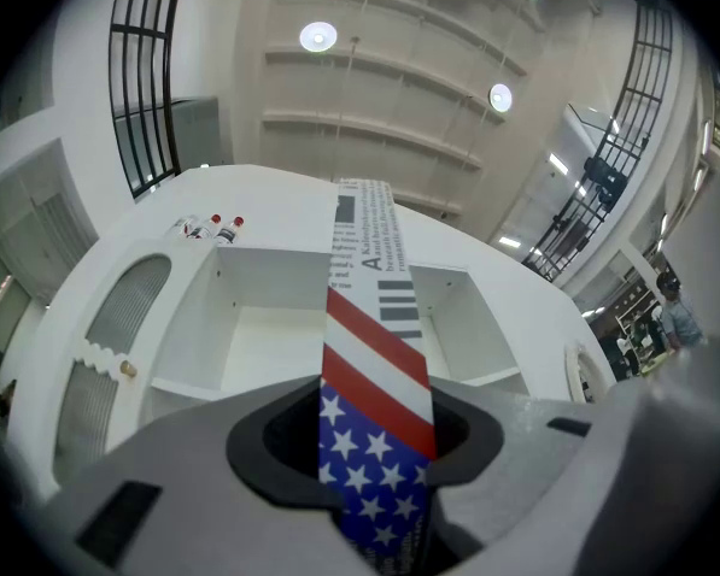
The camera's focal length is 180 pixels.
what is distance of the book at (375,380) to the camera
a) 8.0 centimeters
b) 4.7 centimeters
a)
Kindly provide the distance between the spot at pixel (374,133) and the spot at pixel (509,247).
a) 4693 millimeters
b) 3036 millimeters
a)
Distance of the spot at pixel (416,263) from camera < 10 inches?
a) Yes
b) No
b)
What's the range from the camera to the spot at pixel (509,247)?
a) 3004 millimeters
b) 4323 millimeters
b)
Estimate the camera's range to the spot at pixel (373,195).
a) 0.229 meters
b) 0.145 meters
b)
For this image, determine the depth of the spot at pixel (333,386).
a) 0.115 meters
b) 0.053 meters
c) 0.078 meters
c)
